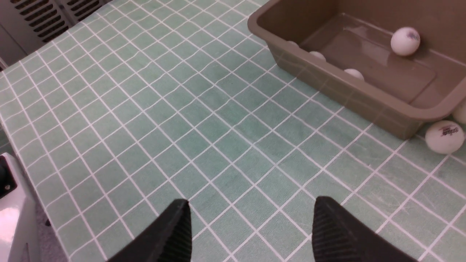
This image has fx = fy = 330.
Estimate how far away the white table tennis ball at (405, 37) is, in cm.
49.5
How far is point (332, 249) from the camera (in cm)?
9.8
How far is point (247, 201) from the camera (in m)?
0.42
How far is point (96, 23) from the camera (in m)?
0.75
